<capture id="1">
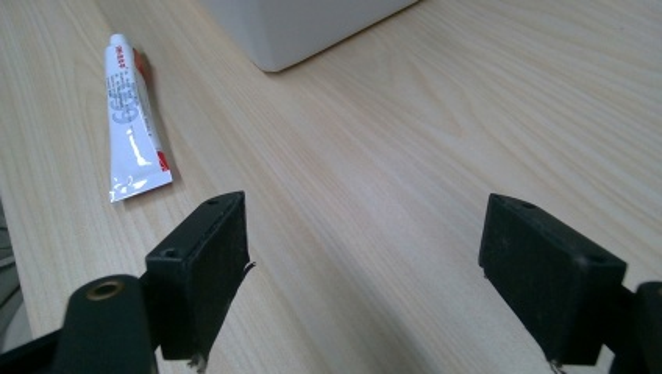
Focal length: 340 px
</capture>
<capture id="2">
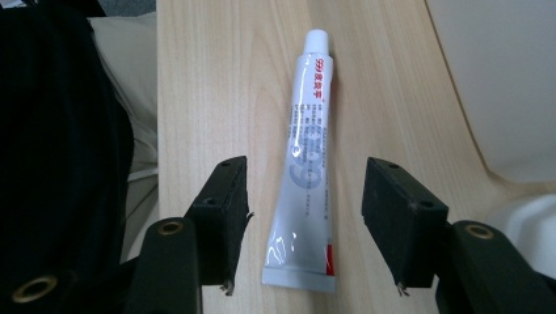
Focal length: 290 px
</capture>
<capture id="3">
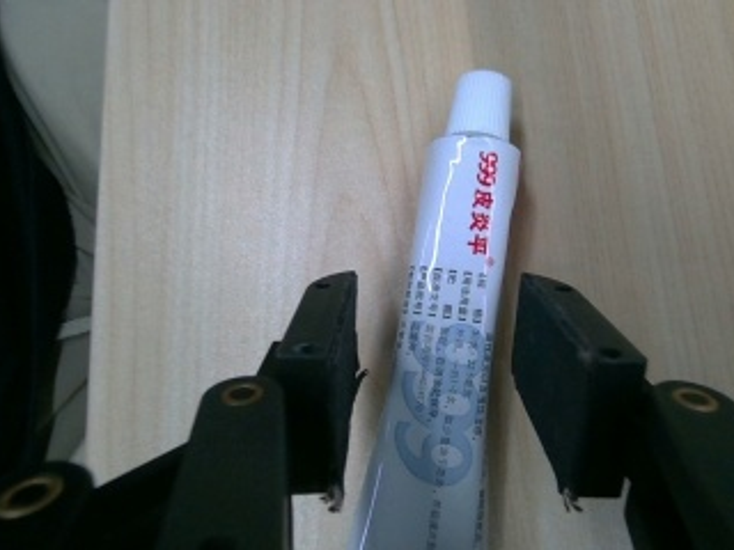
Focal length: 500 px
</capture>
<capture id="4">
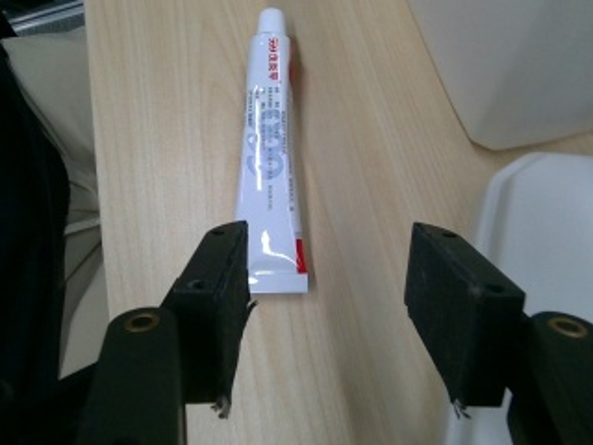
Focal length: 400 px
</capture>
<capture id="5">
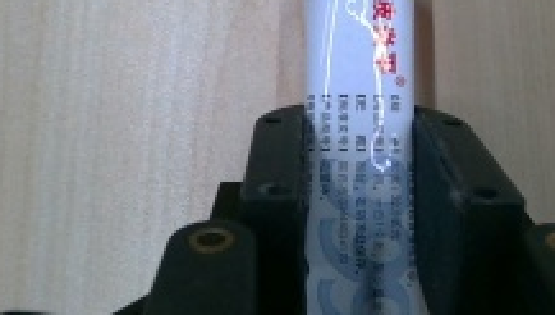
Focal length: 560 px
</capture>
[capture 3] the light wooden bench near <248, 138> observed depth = 14cm
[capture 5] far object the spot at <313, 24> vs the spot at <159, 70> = the spot at <159, 70>
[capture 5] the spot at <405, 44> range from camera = 8cm
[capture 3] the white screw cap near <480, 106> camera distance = 11cm
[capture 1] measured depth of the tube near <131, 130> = 20cm
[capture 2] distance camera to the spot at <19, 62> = 23cm
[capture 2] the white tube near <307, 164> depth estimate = 14cm
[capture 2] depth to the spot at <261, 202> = 16cm
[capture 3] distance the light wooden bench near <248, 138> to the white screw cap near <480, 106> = 6cm
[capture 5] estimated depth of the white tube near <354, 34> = 8cm
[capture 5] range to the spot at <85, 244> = 12cm
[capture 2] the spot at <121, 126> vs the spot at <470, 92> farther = the spot at <121, 126>
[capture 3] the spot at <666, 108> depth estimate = 12cm
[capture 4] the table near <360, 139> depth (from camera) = 19cm
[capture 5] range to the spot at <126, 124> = 12cm
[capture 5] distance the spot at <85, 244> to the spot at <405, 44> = 8cm
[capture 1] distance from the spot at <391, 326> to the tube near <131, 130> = 18cm
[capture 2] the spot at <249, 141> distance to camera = 17cm
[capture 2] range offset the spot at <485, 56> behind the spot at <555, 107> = 3cm
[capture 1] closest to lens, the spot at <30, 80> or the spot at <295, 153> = the spot at <295, 153>
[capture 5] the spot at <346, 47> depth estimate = 8cm
